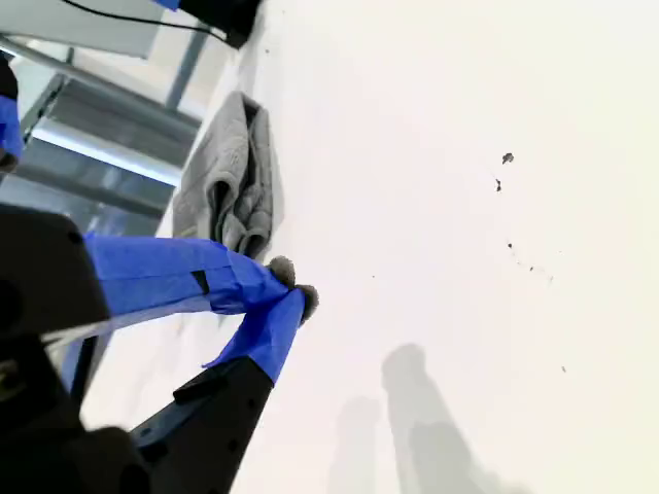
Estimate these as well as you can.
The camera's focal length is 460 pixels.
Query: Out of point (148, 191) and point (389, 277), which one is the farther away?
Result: Point (148, 191).
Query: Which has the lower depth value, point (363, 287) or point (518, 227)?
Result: Point (518, 227).
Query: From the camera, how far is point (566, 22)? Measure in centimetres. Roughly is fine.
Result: Approx. 13 cm.
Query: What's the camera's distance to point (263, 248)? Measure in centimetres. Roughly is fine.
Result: Approx. 27 cm.
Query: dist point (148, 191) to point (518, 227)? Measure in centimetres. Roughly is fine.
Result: Approx. 282 cm.
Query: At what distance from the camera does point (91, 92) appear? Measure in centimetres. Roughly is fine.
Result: Approx. 250 cm.
